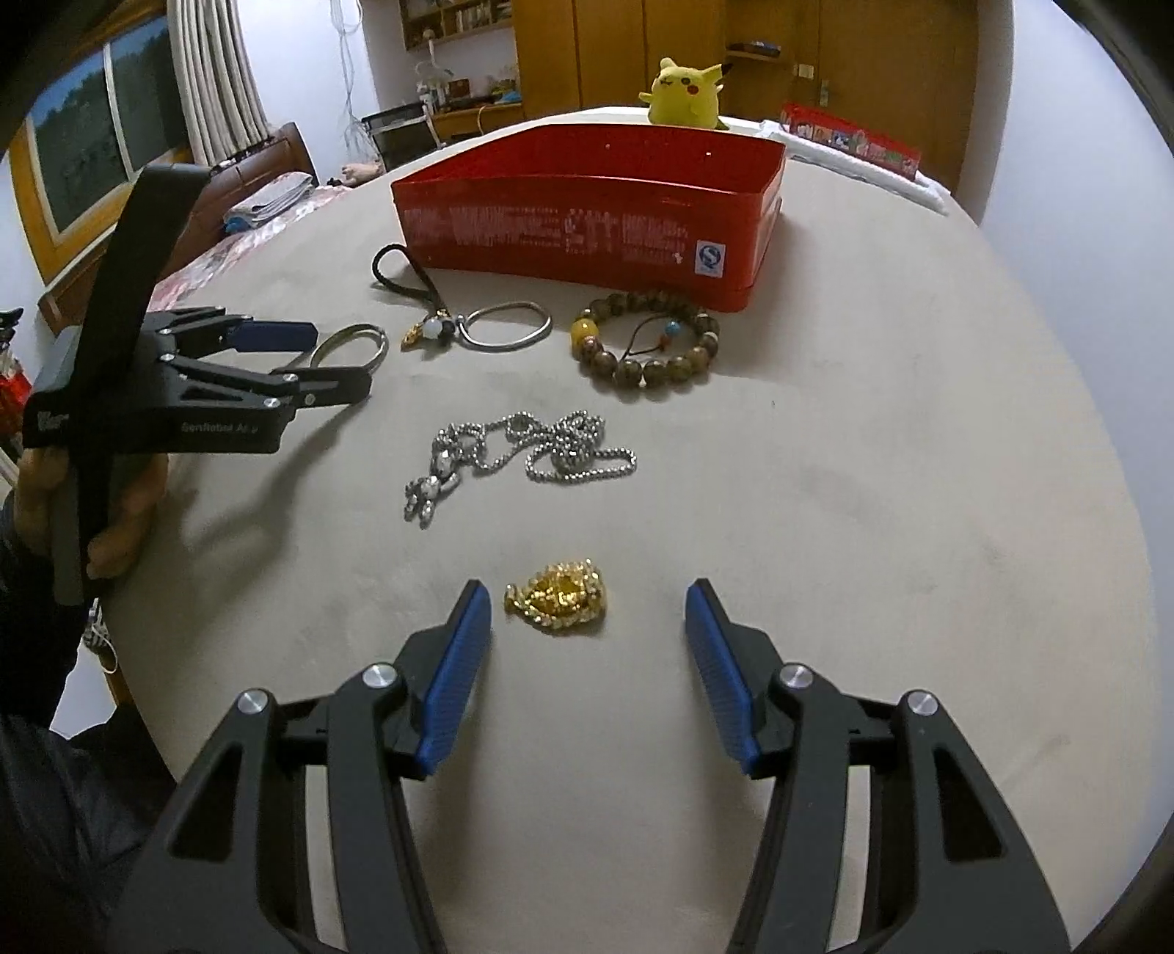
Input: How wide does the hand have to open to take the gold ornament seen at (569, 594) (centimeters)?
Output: 1.9 centimeters
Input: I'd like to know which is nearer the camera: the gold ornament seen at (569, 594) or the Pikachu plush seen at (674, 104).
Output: The gold ornament
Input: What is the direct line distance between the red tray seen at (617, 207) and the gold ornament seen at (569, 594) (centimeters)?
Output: 19.1 centimeters
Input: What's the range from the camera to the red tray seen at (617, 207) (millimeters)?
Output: 202 millimeters
